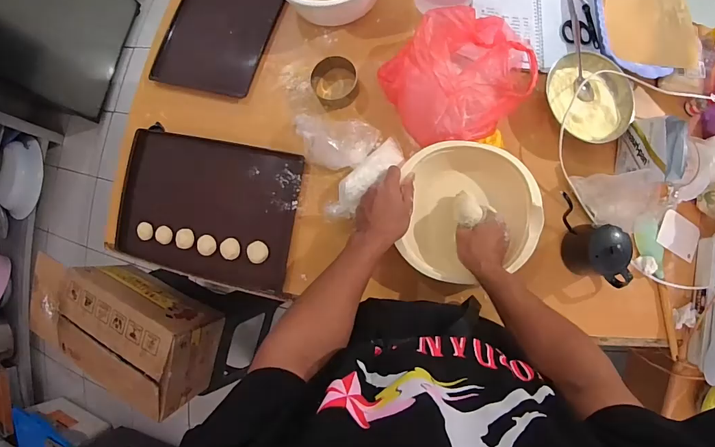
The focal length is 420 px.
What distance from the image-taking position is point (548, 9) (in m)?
0.688

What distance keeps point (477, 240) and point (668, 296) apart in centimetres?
41.9

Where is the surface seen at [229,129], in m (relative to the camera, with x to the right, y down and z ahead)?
(-0.243, -0.168, 0.750)

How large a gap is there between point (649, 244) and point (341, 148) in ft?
1.926

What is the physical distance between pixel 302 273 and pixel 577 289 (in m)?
0.487

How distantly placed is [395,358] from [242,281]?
1.327 feet

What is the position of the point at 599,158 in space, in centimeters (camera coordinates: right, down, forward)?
(44.6, -11.9, 68.3)

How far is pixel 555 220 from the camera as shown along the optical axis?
66.9 cm

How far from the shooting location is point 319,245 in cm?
71.8

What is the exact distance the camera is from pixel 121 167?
2.461 feet

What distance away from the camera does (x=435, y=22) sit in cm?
61.1

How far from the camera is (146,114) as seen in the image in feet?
2.494

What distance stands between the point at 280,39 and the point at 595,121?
0.613m

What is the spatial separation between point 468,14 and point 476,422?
61.3cm

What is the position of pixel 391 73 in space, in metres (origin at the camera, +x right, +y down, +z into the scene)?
(0.054, -0.265, 0.713)

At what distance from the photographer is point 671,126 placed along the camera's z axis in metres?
0.522

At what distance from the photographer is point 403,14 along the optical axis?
2.337ft

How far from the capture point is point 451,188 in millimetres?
684
